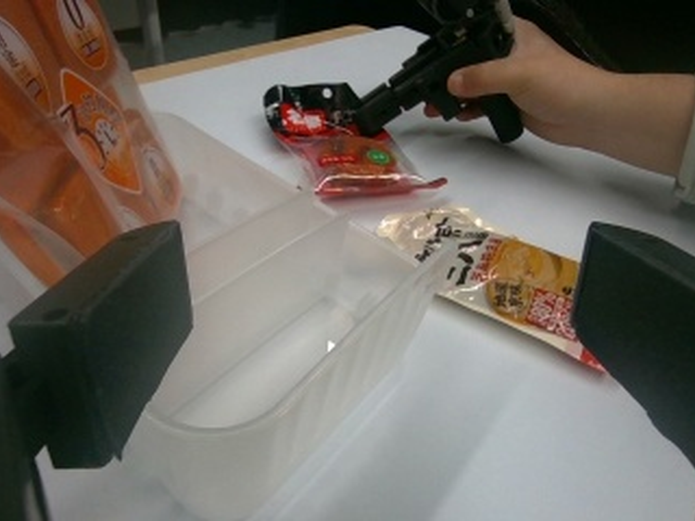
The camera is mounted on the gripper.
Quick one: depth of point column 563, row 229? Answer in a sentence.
Point column 563, row 229 has a depth from the camera of 36 centimeters.
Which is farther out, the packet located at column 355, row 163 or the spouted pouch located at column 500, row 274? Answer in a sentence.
Looking at the packet located at column 355, row 163 and the spouted pouch located at column 500, row 274, the one further back is the packet.
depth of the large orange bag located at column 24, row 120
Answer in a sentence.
Relative to the camera, the large orange bag located at column 24, row 120 sits at a depth of 16 centimeters.
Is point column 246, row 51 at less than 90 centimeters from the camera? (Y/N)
Y
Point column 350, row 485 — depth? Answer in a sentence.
Measured from the camera, point column 350, row 485 is 20 centimeters away.
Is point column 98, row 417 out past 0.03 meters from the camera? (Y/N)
Y
